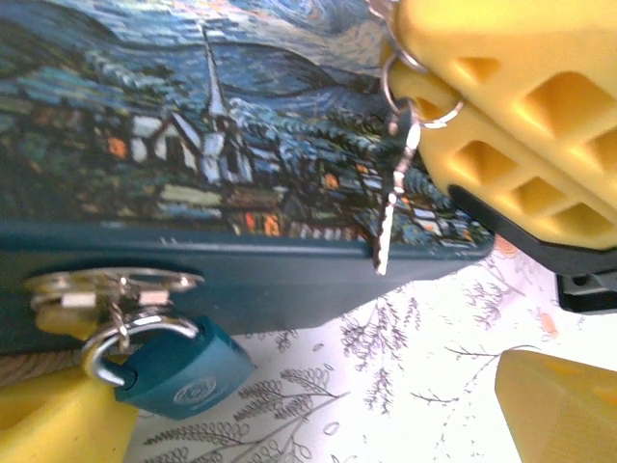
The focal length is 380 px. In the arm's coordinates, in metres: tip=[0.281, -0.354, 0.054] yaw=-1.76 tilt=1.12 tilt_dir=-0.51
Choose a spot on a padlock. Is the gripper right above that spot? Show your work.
Padlock: at (188, 376)
Going straight down, the gripper lands at: (257, 393)
Gap right in the image: about -0.032 m
Gap up in the image: about -0.005 m, after correcting for the viewing angle (in raw pixels, the point is above the landing spot)
Image right, in the arm's axes = (cos(yaw), sin(yaw)) = (cos(-1.76), sin(-1.76)) = (-0.188, -0.982)
Image up, in the arm's axes = (-sin(yaw), cos(yaw)) = (0.982, -0.188)
Move = gap right * image right + gap up * image up = -0.032 * (-0.188, -0.982) + (-0.005) * (0.982, -0.188) = (0.001, 0.032) m
Goal = tip + move = (0.281, -0.354) + (0.001, 0.032) = (0.282, -0.322) m
Distance to move = sqrt(0.001^2 + 0.032^2) = 0.032 m
Lined up (within 0.02 m)? 0.032 >= 0.02, so no
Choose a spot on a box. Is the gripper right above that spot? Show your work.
Box: at (145, 126)
Going straight down, the gripper lands at: (257, 393)
Gap right in the image: about -0.054 m
Gap up in the image: about 0.019 m
Image right, in the arm's axes = (cos(yaw), sin(yaw)) = (cos(-1.76), sin(-1.76)) = (-0.188, -0.982)
Image up, in the arm's axes = (-sin(yaw), cos(yaw)) = (0.982, -0.188)
Move = gap right * image right + gap up * image up = -0.054 * (-0.188, -0.982) + 0.019 * (0.982, -0.188) = (0.029, 0.049) m
Goal = tip + move = (0.281, -0.354) + (0.029, 0.049) = (0.310, -0.305) m
Distance to move = sqrt(0.029^2 + 0.049^2) = 0.057 m
Lined up (within 0.02 m)? 0.057 >= 0.02, so no
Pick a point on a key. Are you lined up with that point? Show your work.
Key: at (389, 208)
Going straight down, the gripper lands at: (257, 393)
Gap right in the image: about -0.011 m, after correcting for the viewing angle (in raw pixels, the point is right of the landing spot)
Gap up in the image: about 0.019 m
Image right, in the arm's axes = (cos(yaw), sin(yaw)) = (cos(-1.76), sin(-1.76)) = (-0.188, -0.982)
Image up, in the arm's axes = (-sin(yaw), cos(yaw)) = (0.982, -0.188)
Move = gap right * image right + gap up * image up = -0.011 * (-0.188, -0.982) + 0.019 * (0.982, -0.188) = (0.021, 0.007) m
Goal = tip + move = (0.281, -0.354) + (0.021, 0.007) = (0.302, -0.347) m
Distance to move = sqrt(0.021^2 + 0.007^2) = 0.022 m
Lined up (within 0.02 m)? 0.022 >= 0.02, so no
